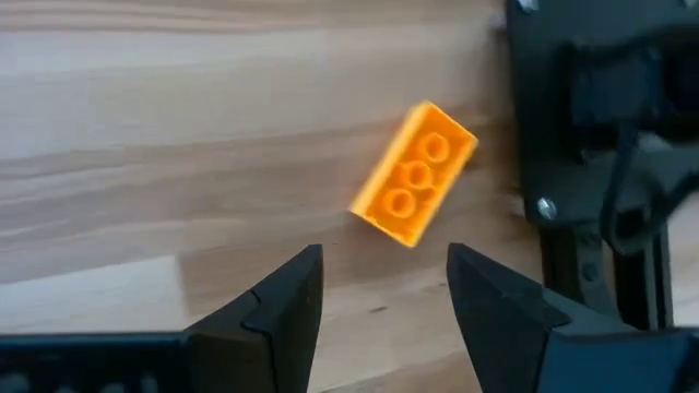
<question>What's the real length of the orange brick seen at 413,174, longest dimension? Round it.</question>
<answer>6 cm</answer>
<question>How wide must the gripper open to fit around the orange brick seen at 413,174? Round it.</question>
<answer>4 cm</answer>
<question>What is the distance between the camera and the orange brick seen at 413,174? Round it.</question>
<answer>17 cm</answer>
